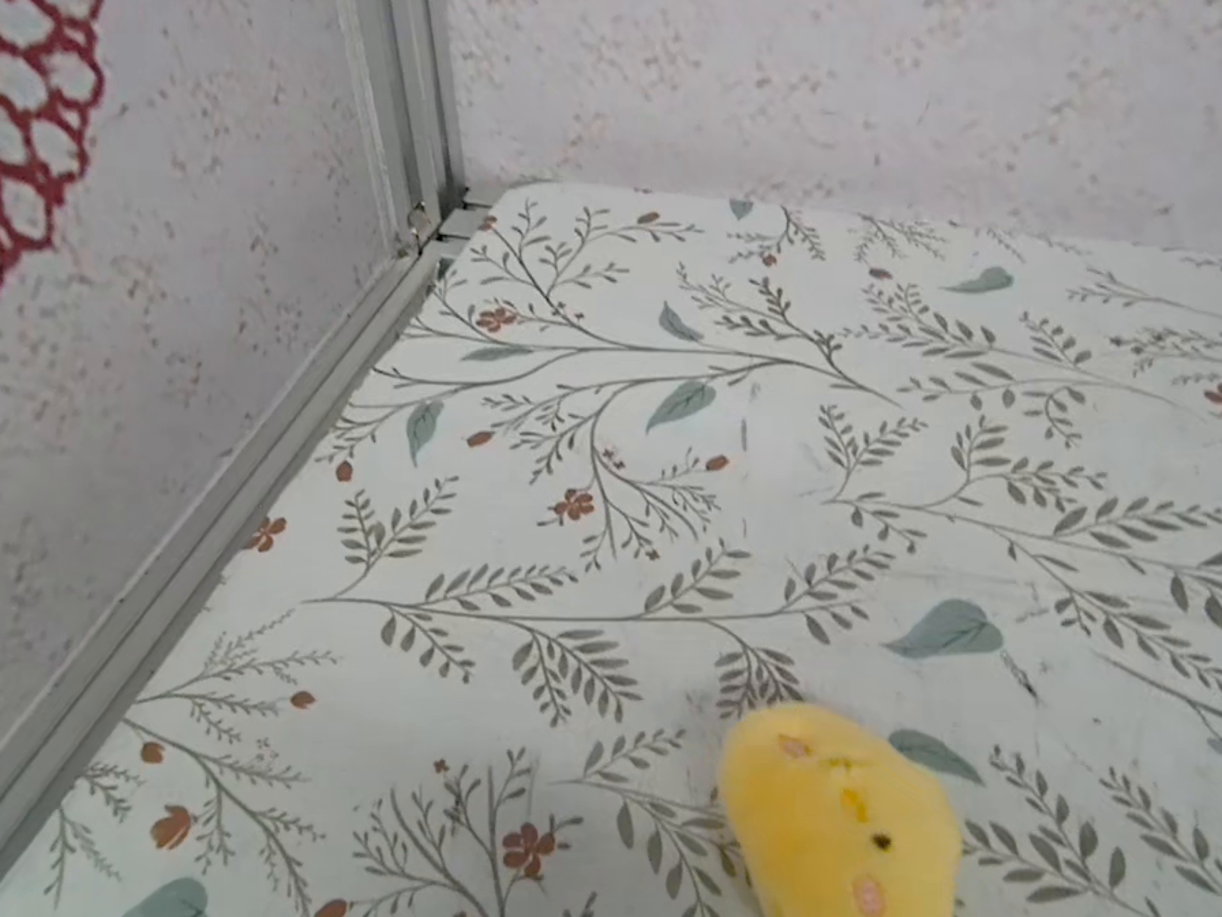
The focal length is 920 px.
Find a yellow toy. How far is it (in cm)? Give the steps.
Pixel: (842, 818)
Opposite edges: (751, 883), (951, 808)
Span in the image = sqrt((951 - 751)**2 + (883 - 808)**2) = 214 px
Actual span ~ 4.7 cm
Distance = focal length * actual span / span in the image = 920 * 4.7 / 214 = 20.2 cm
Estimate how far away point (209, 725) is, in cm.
26.3
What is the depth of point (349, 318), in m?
0.451
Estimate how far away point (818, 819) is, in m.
0.199
